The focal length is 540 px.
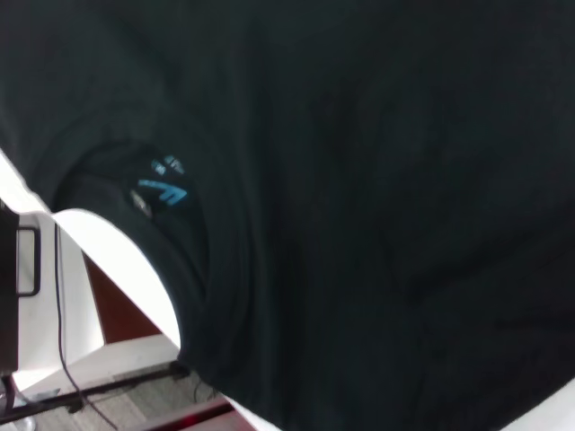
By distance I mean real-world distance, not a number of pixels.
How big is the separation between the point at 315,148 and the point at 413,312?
0.325 feet

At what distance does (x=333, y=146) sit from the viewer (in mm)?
288

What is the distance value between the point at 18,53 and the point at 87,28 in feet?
0.342

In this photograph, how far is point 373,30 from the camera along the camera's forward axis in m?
0.265

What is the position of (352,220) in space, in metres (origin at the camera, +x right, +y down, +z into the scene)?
(0.031, 0.002, 0.284)

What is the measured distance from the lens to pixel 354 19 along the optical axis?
0.885 ft

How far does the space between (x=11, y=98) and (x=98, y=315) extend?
2.083 feet

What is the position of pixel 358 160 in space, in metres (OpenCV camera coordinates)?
(0.034, -0.029, 0.281)

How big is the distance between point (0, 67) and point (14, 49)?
27 mm

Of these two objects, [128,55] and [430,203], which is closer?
[430,203]

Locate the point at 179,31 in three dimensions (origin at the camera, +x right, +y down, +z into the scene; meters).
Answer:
(-0.073, -0.119, 0.352)

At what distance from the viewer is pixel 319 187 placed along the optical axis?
29.4 centimetres

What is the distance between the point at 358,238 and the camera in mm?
284

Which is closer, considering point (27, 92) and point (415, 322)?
point (415, 322)

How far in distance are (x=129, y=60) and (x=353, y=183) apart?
196 millimetres

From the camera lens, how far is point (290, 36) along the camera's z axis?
0.956 feet

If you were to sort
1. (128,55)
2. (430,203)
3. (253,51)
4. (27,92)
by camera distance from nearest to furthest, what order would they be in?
(430,203), (253,51), (128,55), (27,92)

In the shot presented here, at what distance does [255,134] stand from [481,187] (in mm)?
128

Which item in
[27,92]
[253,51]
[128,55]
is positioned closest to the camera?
[253,51]

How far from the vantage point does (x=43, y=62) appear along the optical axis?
0.451 metres

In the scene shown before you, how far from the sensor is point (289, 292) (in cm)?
31.0

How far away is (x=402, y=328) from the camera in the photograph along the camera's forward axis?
0.899 ft
